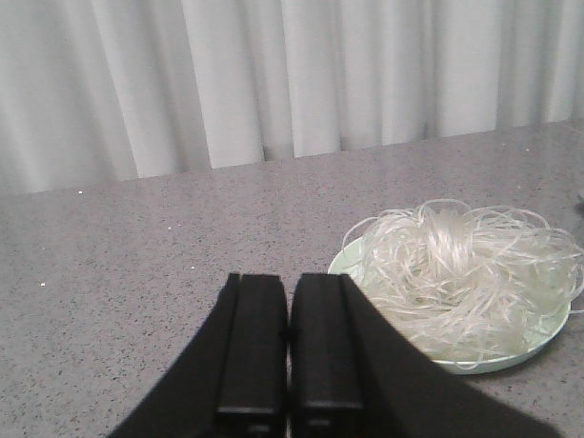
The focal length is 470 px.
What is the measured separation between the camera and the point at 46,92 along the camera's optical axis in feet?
2.24

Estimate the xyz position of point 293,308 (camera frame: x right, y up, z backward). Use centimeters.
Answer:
(0.0, -2.0, -10.4)

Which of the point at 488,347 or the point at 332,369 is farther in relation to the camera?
the point at 488,347

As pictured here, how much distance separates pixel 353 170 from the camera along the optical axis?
648mm

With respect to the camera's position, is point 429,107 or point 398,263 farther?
point 429,107

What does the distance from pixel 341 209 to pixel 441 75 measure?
316 mm

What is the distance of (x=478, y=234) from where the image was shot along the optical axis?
34.5cm

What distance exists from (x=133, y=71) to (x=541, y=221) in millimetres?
552

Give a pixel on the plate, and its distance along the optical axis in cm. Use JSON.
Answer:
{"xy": [493, 366], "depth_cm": 30.9}

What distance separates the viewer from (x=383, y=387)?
7.1 cm

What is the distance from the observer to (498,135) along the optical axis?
70.2cm

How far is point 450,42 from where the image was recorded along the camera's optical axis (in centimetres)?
68.3

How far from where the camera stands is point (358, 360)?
0.08 m

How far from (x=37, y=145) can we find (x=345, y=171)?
46.7 cm

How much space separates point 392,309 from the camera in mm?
326

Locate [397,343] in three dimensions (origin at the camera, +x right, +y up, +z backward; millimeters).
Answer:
(18, -22, -83)

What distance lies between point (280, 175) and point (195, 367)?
0.59 meters

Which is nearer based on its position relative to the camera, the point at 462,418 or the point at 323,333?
the point at 462,418
